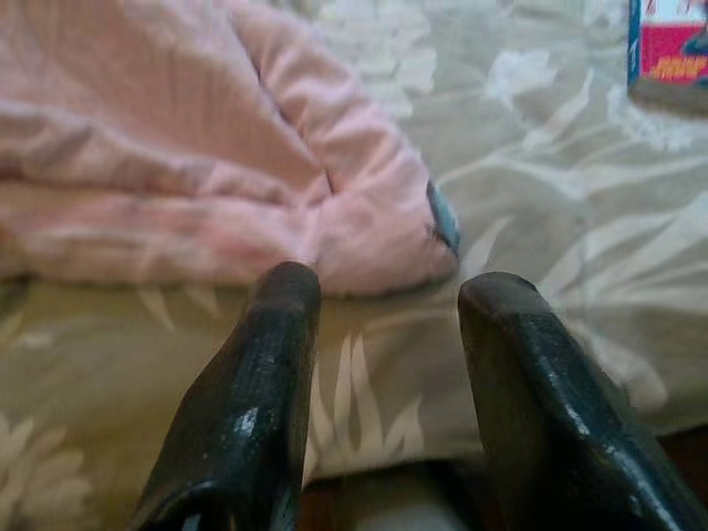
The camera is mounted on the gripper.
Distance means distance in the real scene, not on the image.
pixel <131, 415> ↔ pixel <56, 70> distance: 0.173 m
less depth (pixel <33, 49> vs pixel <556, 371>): pixel <556, 371>
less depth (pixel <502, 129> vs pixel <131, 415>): pixel <131, 415>
